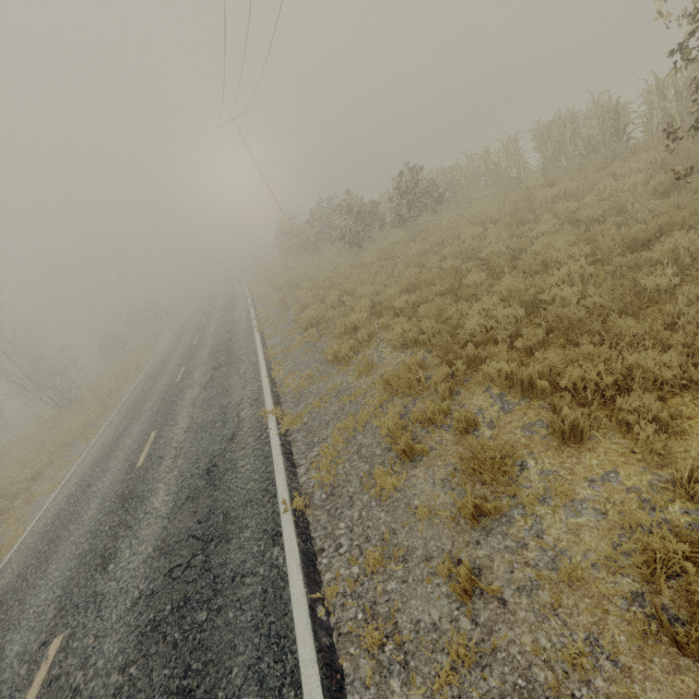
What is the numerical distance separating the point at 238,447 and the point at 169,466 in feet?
6.49

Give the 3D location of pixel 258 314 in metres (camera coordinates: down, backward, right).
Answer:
(-1.87, -18.39, -4.80)

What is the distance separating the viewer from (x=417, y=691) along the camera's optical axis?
109 inches

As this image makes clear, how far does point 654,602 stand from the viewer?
2318 millimetres

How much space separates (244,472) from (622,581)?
539cm

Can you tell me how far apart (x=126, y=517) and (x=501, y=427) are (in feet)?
23.5

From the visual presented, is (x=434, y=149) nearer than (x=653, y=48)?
No

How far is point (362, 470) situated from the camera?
516 cm

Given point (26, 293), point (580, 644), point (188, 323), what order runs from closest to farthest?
1. point (580, 644)
2. point (188, 323)
3. point (26, 293)

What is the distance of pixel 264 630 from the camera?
3.64 meters

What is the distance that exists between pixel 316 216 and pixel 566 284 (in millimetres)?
21762

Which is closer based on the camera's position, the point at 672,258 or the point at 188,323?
the point at 672,258

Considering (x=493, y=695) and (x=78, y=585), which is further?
(x=78, y=585)

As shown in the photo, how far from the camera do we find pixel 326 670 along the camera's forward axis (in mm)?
3125

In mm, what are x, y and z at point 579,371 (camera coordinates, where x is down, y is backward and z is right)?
(270, -4219, 2775)

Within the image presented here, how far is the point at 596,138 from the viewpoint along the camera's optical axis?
37.1ft

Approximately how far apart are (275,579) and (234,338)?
12885 mm

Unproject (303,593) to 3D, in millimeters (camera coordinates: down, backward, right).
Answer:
(2663, -3812, -506)

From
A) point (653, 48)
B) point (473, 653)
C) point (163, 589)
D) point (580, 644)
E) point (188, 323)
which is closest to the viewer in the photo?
point (580, 644)

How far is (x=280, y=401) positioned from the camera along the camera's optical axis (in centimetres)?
835

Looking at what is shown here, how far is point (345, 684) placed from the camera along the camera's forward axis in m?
3.03

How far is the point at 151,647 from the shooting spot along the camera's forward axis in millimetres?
4078
